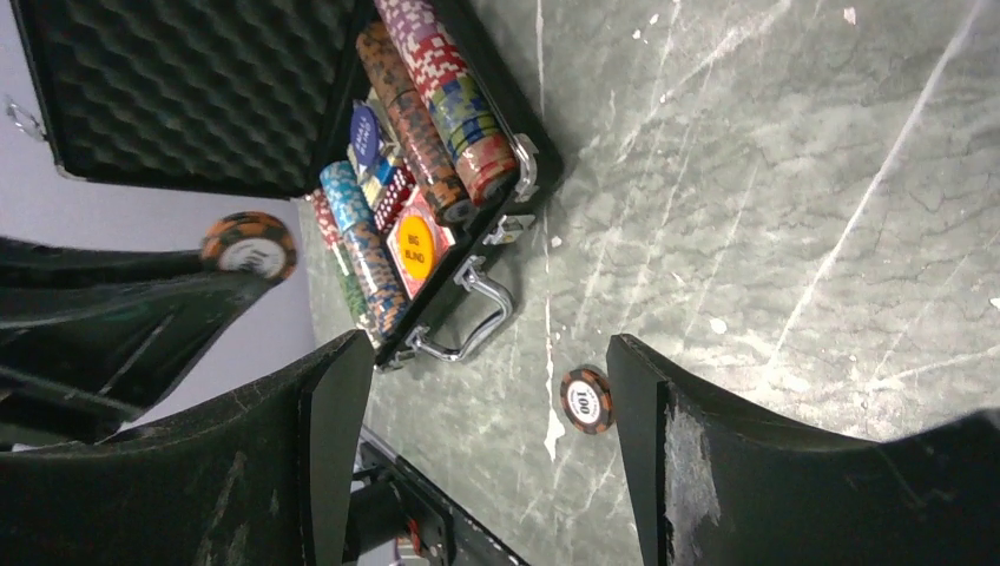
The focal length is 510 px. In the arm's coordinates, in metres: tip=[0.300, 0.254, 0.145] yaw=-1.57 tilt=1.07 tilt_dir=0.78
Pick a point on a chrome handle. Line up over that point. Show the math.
Chrome handle: at (469, 277)
Spot straight below the gripper: (732, 286)
Offset right in the image ~ -0.162 m
Offset up in the image ~ -0.016 m
Image right, in the arm's axes = (cos(yaw), sin(yaw)) = (cos(-1.57), sin(-1.57)) = (0.001, -1.000)
Image up, in the arm's axes = (-sin(yaw), cos(yaw)) = (1.000, 0.001)
Move = offset right * image right + offset up * image up = -0.162 * (0.001, -1.000) + (-0.016) * (1.000, 0.001) = (-0.016, 0.162) m
Target = tip + move = (0.300, 0.254) + (-0.016, 0.162) = (0.284, 0.416) m
Length of the move = sqrt((-0.016)**2 + 0.162**2) = 0.163 m
Lined up before the move (within 0.02 m)? 0.163 >= 0.02, so no
